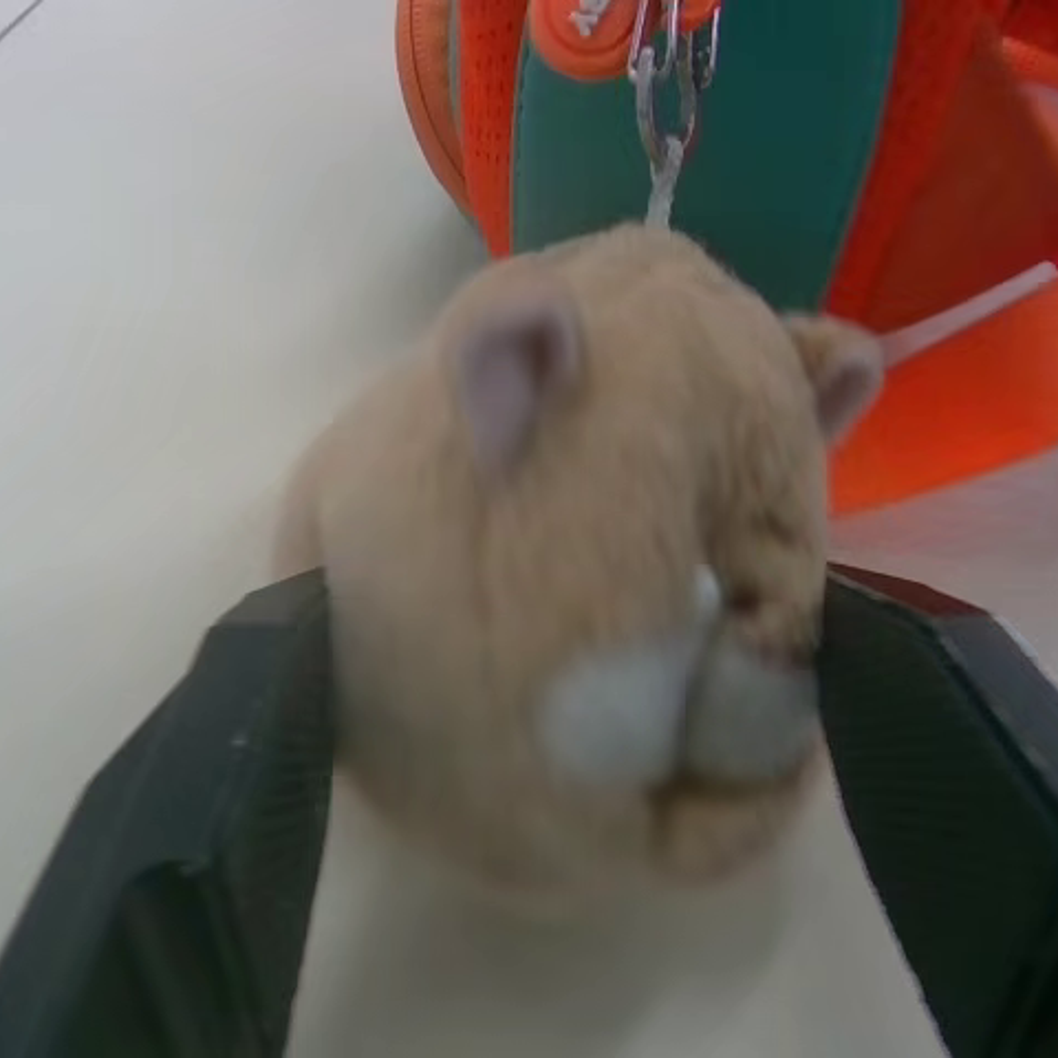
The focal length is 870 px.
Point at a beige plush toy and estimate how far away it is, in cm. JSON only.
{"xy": [585, 532], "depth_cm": 8.0}
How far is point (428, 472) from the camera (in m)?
0.084
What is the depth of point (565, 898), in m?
0.086
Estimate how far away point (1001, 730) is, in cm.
6.3
